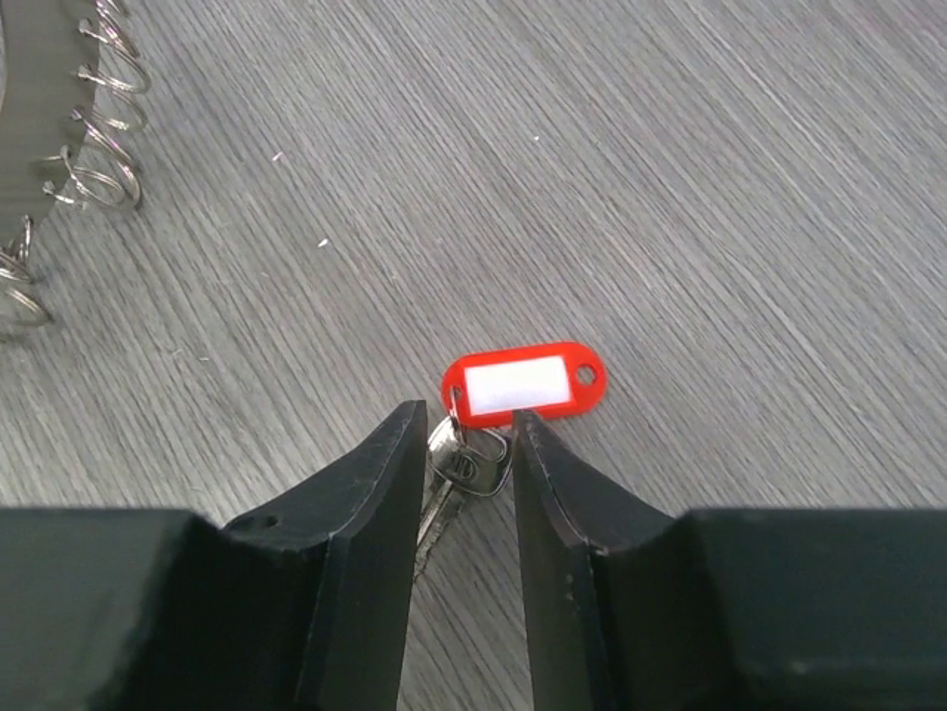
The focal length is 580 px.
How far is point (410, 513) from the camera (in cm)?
12.2
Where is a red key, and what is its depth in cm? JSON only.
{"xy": [551, 378], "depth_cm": 16.6}
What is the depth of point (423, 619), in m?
0.154
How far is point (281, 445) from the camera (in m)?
0.164
